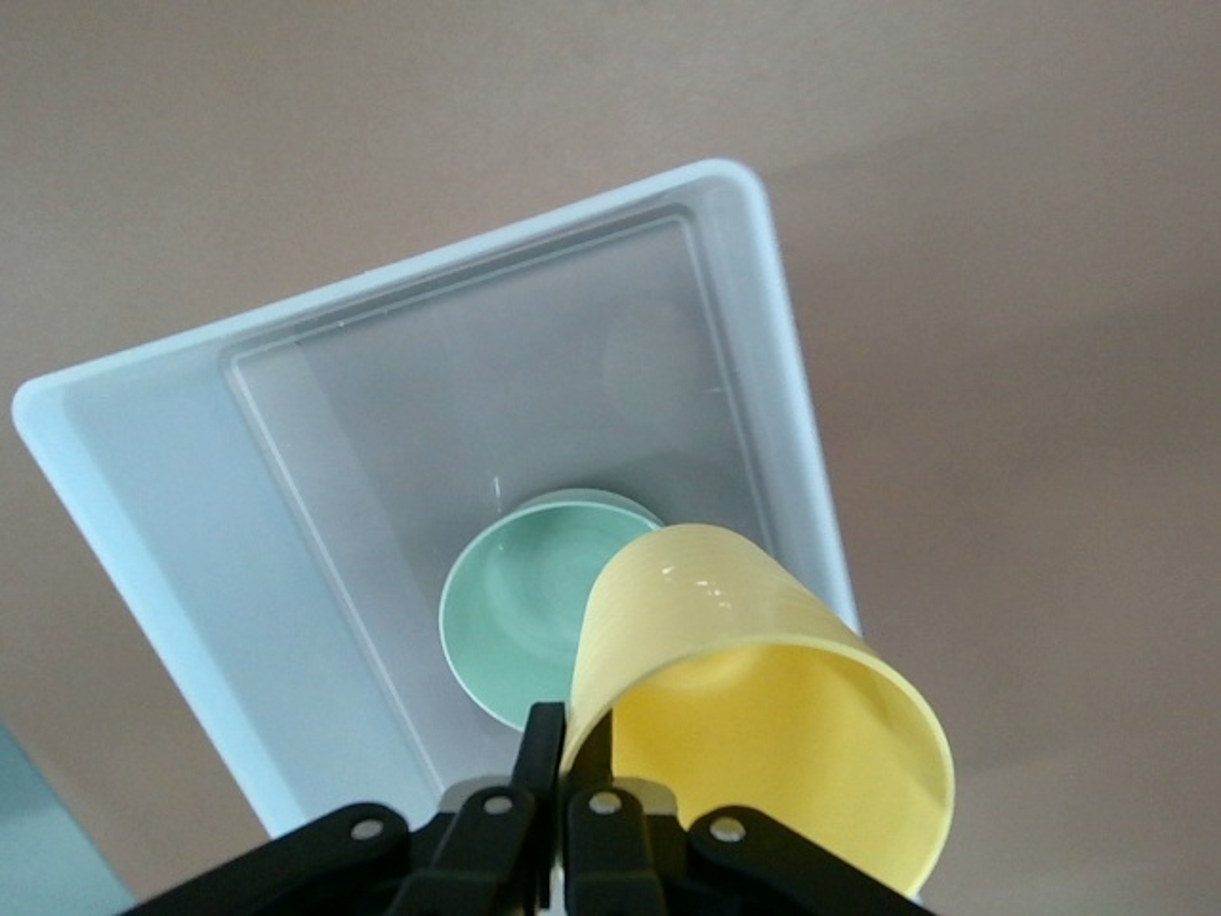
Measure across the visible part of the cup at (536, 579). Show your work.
True size ≈ 11.0 cm
Opposite edges: (473, 699), (585, 489)
Size in pixels = √((585 − 473)² + (699 − 489)²) = 238 px
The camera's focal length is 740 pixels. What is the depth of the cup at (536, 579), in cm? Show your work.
Distance = focal length × true size / size in pixels = 740 × 11.0 / 238 = 34.2 cm
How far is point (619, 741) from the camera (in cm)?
20.4
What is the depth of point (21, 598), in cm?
36.8
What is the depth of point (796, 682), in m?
0.215
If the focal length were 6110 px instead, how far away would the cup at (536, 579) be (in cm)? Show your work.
Distance = focal length × true size / size in pixels = 6110 × 11.0 / 238 = 282.4 cm
